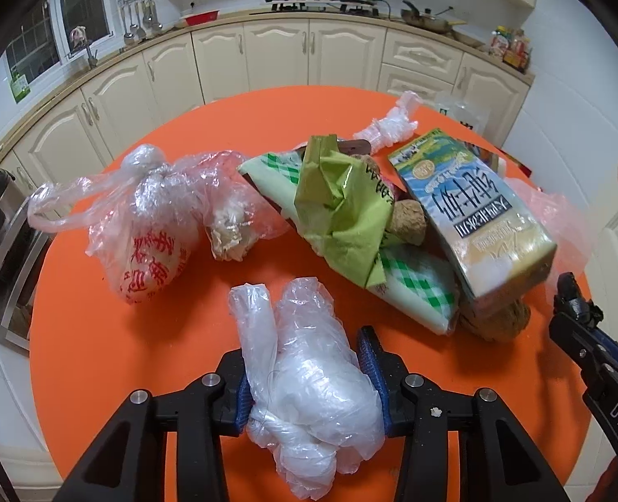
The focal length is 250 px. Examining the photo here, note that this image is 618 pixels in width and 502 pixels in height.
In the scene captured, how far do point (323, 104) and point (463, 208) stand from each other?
0.803 ft

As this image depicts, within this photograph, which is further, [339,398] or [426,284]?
[426,284]

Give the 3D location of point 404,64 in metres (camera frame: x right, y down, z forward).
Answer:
(0.510, -1.031, 1.060)

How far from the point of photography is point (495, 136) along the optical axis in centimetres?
113.2

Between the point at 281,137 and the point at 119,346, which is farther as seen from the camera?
the point at 281,137

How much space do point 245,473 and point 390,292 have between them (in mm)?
117

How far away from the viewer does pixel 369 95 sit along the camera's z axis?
311mm

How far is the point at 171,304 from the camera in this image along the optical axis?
0.139 meters

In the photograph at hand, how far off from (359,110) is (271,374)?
0.990ft

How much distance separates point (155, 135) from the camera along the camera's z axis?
26.6 centimetres

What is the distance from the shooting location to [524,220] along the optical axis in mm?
90

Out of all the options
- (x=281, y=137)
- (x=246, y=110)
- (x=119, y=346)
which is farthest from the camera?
(x=246, y=110)

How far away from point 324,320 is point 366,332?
2.2cm

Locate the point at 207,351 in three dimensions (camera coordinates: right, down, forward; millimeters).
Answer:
(-55, 53, 123)

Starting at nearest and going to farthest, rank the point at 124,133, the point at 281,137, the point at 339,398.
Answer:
the point at 339,398 < the point at 281,137 < the point at 124,133

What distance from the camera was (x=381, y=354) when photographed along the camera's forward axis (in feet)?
0.314

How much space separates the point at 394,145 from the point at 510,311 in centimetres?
18.4

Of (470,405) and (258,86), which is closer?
(470,405)

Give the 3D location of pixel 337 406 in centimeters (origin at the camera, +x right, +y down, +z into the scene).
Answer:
(0.9, 5.0, 7.2)

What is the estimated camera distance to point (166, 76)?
1.192 m

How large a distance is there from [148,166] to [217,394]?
0.459 feet

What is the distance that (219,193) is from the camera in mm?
144

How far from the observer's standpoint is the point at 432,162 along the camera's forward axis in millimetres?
141
